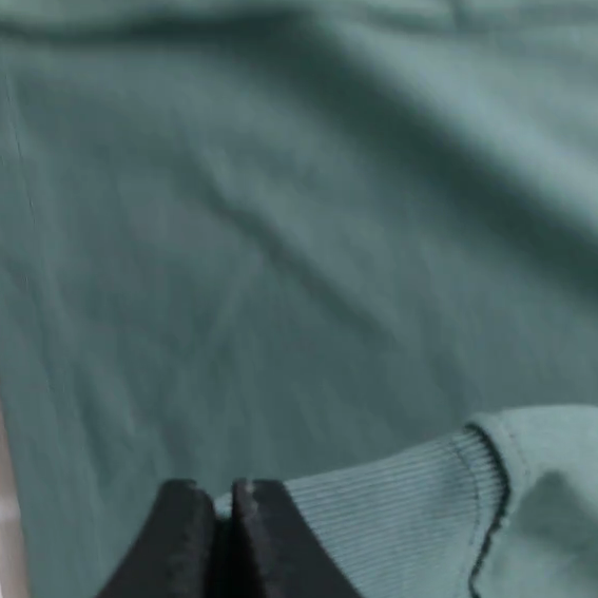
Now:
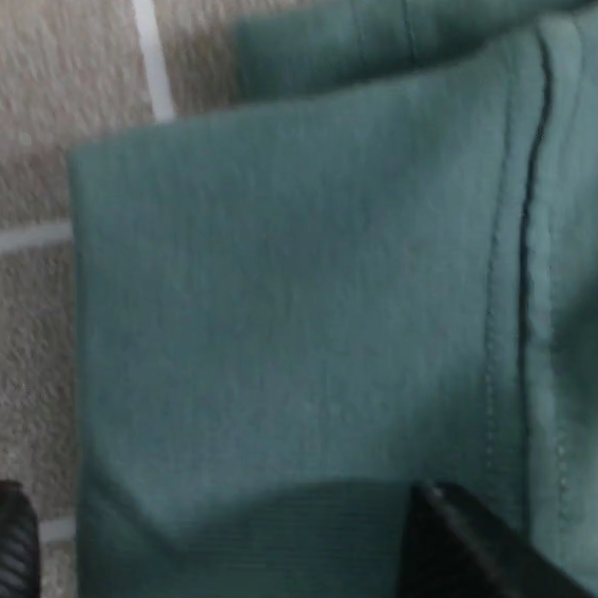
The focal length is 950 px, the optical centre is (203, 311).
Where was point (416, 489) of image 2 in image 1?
on the gripper
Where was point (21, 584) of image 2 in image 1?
on the gripper
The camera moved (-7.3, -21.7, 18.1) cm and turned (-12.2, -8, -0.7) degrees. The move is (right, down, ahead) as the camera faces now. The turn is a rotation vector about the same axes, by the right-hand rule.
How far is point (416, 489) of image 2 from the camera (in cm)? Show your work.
Match in image 1: it moves with the camera, so can't triangulate
Depth by eye ≈ 11.4 cm
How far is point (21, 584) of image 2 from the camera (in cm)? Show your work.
Match in image 1: it moves with the camera, so can't triangulate
Depth by eye ≈ 10.6 cm
